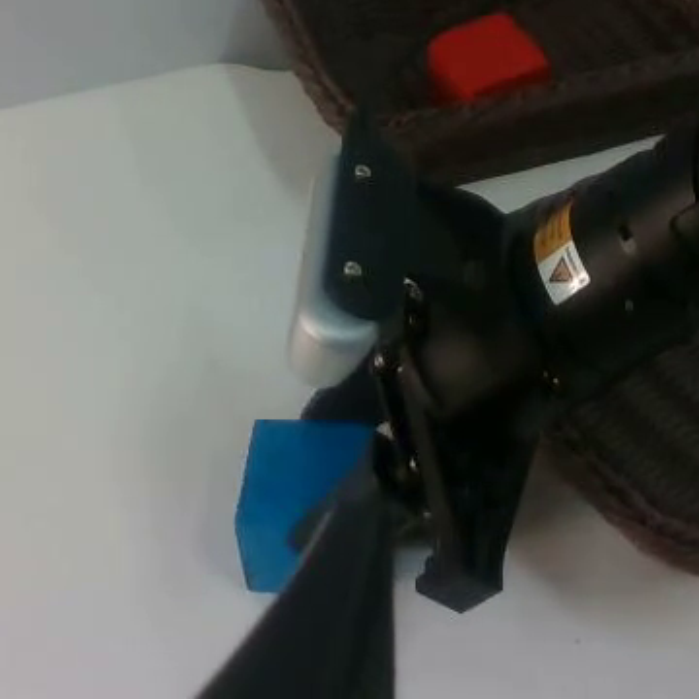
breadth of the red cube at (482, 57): 5.9 cm
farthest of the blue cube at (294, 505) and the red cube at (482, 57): the red cube
